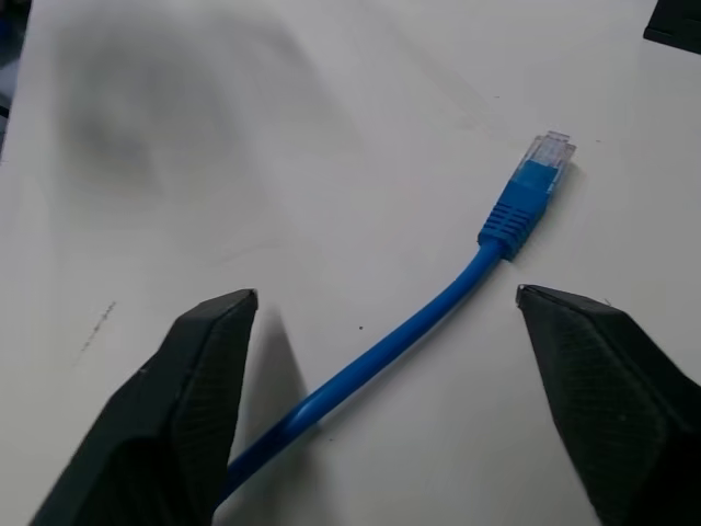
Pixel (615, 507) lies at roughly 6.5 centimeters from the camera.
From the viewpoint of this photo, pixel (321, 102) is 16.7 centimeters away.
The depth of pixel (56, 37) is 22.4 centimeters.
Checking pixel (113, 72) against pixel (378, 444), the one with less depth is pixel (378, 444).
